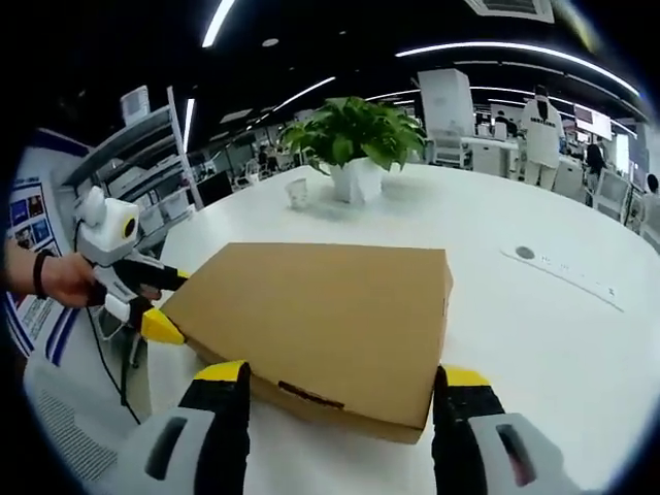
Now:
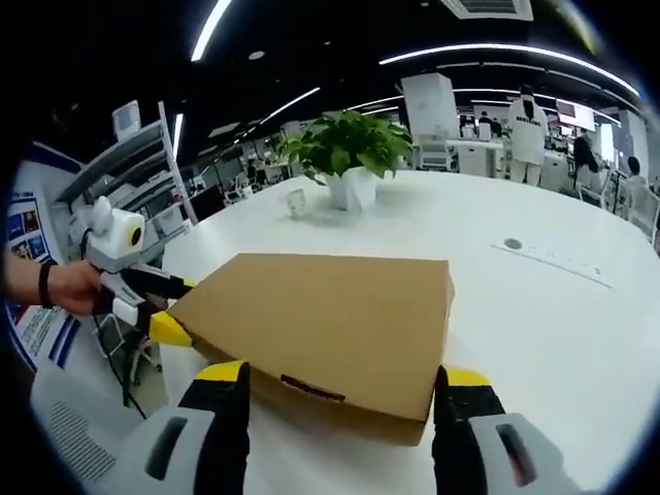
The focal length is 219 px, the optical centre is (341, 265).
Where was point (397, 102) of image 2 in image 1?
[413, 96]
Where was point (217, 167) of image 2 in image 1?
[228, 152]
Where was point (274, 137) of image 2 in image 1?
[288, 125]
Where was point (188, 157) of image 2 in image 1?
[199, 142]
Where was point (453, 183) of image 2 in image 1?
[463, 179]
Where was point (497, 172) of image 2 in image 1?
[511, 173]
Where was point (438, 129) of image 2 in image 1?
[453, 125]
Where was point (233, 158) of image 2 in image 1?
[245, 144]
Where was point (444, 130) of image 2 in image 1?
[459, 126]
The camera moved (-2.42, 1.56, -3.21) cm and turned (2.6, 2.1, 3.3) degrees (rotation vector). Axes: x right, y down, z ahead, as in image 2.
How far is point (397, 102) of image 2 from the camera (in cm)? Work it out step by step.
In image 1: (413, 96)
Lens distortion: too large to triangulate
Depth by eye ~ 432.3 cm
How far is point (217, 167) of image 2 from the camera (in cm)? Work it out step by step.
In image 1: (228, 152)
Lens distortion: too large to triangulate
Depth by eye ~ 477.5 cm
